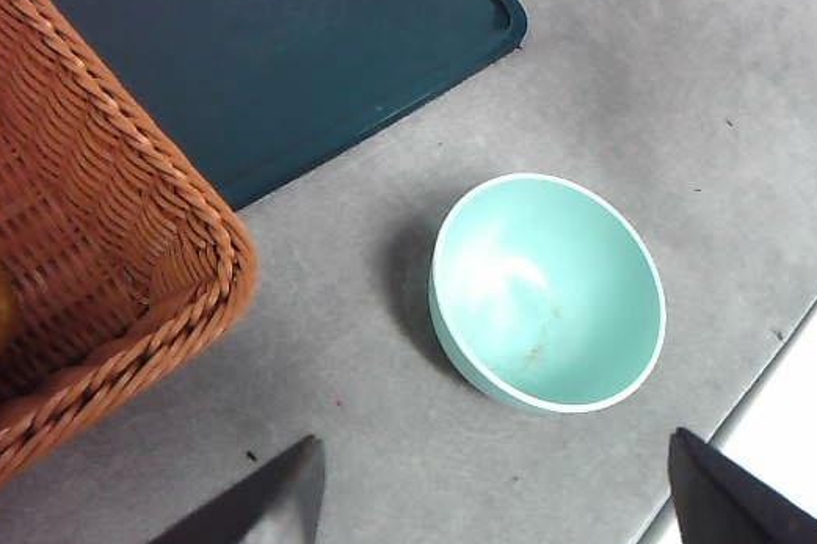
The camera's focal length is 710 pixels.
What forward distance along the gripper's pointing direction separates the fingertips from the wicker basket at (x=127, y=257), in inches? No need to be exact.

7 inches.

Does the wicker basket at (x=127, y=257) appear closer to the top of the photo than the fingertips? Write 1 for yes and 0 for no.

1.

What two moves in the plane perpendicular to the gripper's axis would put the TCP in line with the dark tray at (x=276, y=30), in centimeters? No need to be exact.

The gripper should go 12 centimeters left and 6 centimeters up.

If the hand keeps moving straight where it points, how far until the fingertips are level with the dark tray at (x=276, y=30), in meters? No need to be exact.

0.31 meters.

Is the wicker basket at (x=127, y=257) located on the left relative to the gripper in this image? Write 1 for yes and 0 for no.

1

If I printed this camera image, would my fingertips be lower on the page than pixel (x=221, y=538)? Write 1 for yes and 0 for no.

0.

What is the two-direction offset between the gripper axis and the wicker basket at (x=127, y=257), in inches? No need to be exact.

Left by 6 inches; down by 1 inch.

